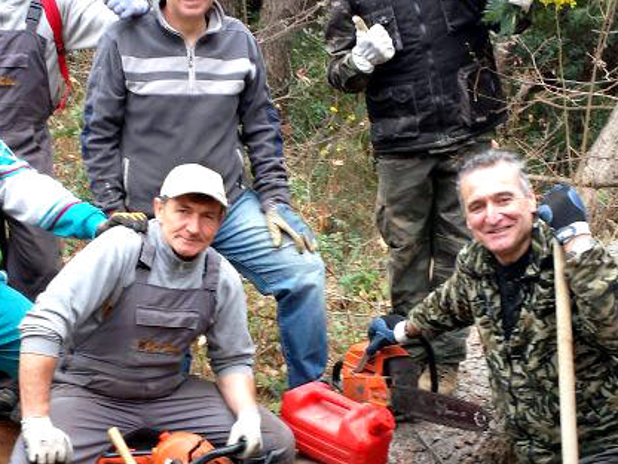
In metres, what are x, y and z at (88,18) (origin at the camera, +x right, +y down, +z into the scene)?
(-0.99, -0.96, 5.07)

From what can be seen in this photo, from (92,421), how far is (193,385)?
1.50ft

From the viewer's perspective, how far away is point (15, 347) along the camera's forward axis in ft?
14.6

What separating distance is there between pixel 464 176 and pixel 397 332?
820 millimetres

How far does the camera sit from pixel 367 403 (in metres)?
4.29

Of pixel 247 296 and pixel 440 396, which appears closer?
pixel 440 396

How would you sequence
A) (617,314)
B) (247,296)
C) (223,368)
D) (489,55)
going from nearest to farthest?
(617,314) → (223,368) → (489,55) → (247,296)

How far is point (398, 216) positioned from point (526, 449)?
65.1 inches

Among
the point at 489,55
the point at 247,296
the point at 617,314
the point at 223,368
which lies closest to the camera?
the point at 617,314

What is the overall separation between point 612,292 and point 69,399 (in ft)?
6.32

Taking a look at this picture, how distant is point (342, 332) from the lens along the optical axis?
6.45 m

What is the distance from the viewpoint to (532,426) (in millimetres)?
3741

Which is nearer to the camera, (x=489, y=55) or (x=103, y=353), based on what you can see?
(x=103, y=353)

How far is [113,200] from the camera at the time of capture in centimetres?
469

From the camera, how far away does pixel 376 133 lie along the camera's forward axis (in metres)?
5.23

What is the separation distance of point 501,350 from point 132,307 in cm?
131

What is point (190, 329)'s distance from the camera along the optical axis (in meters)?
4.17

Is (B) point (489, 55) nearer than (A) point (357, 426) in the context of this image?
No

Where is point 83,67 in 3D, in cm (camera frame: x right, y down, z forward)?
(-202, -147, 1011)

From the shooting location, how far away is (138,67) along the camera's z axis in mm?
4693

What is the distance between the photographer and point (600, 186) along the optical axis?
6.36 metres

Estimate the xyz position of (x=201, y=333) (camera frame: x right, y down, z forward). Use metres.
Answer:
(-0.41, 0.39, 4.30)

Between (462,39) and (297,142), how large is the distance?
13.9 feet
